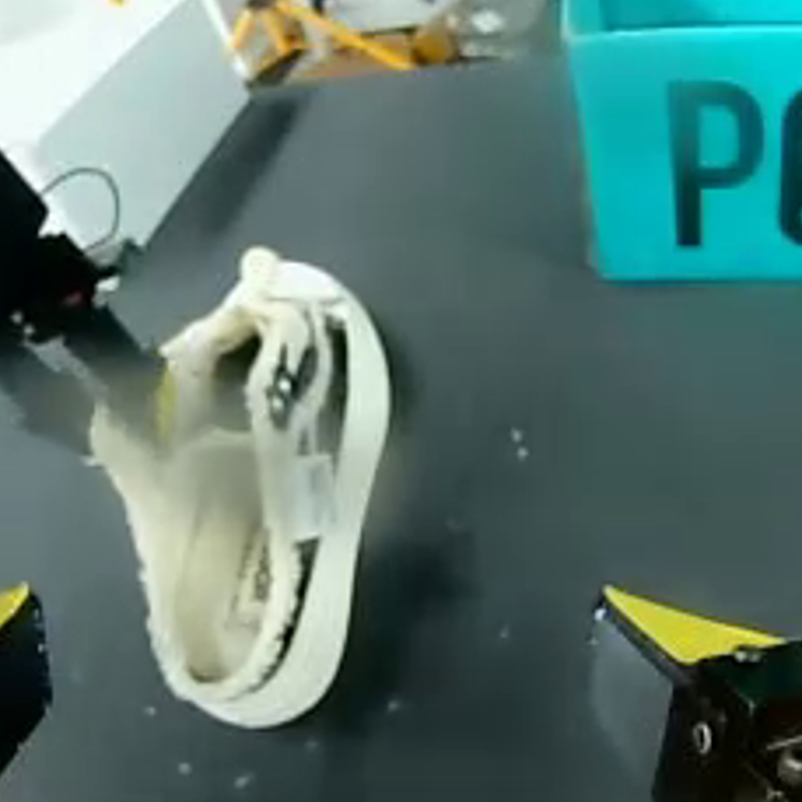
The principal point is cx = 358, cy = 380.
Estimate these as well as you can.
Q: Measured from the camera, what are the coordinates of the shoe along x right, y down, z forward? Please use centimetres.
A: (-3.7, 6.7, 32.8)
